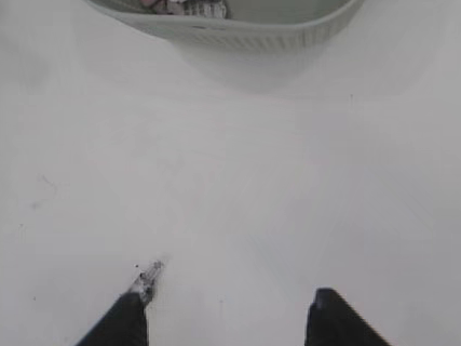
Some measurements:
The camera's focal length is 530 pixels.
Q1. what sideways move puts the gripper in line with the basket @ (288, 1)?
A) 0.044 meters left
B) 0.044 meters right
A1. B

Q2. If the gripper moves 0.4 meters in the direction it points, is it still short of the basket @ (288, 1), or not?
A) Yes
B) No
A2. B

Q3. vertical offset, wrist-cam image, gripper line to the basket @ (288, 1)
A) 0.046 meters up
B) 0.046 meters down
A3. A

